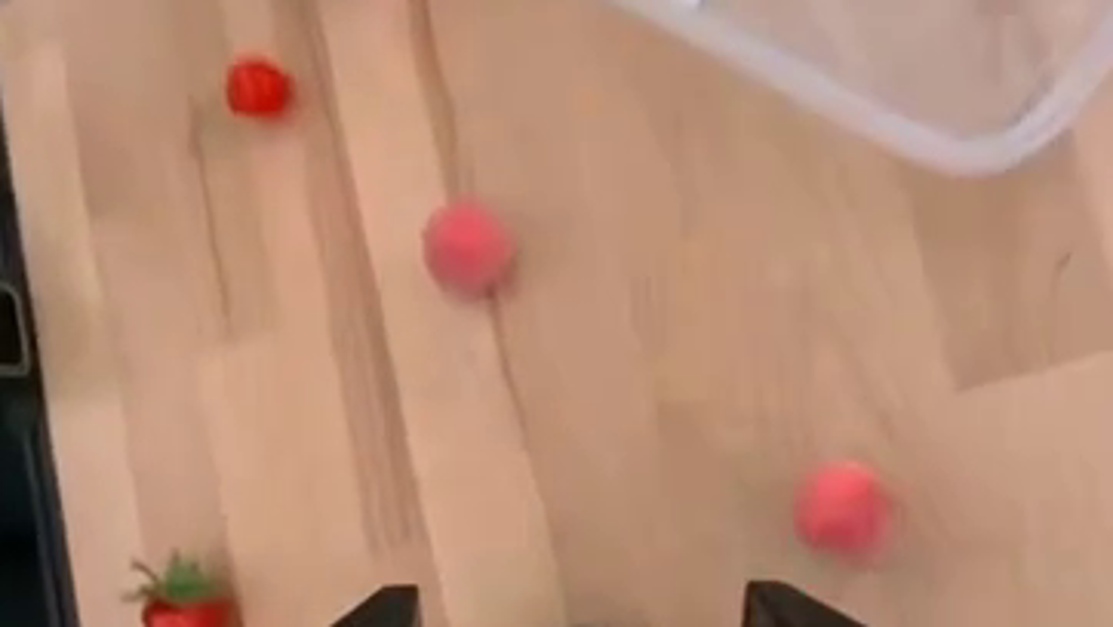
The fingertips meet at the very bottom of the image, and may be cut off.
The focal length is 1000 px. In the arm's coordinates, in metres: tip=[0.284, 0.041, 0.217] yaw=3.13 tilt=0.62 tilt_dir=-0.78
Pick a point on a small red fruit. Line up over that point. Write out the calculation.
Small red fruit: at (256, 81)
Going straight down, the gripper lands at: (842, 556)
Gap right in the picture ≈ -0.217 m
Gap up in the picture ≈ 0.182 m
Picture right, in the arm's axes = (cos(yaw), sin(yaw)) = (cos(3.13), sin(3.13)) = (-1.000, 0.012)
Picture up, in the arm's axes = (-sin(yaw), cos(yaw)) = (-0.012, -1.000)
Move = gap right × picture right + gap up × picture up = -0.217 × (-1.000, 0.012) + 0.182 × (-0.012, -1.000) = (0.215, -0.185) m
Goal = tip + move = (0.284, 0.041) + (0.215, -0.185) = (0.499, -0.144) m
Distance to move = √(0.215² + (-0.185)²) = 0.284 m
Lined up before the move (within 0.02 m)? 0.284 ≥ 0.02, so no
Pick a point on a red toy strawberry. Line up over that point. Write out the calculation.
Red toy strawberry: at (189, 607)
Going straight down, the gripper lands at: (842, 556)
Gap right in the picture ≈ -0.246 m
Gap up in the picture ≈ -0.026 m
Picture right, in the arm's axes = (cos(yaw), sin(yaw)) = (cos(3.13), sin(3.13)) = (-1.000, 0.012)
Picture up, in the arm's axes = (-sin(yaw), cos(yaw)) = (-0.012, -1.000)
Move = gap right × picture right + gap up × picture up = -0.246 × (-1.000, 0.012) + (-0.026) × (-0.012, -1.000) = (0.246, 0.023) m
Goal = tip + move = (0.284, 0.041) + (0.246, 0.023) = (0.530, 0.064) m
Distance to move = √(0.246² + 0.023²) = 0.247 m
Lined up before the move (within 0.02 m)? 0.247 ≥ 0.02, so no
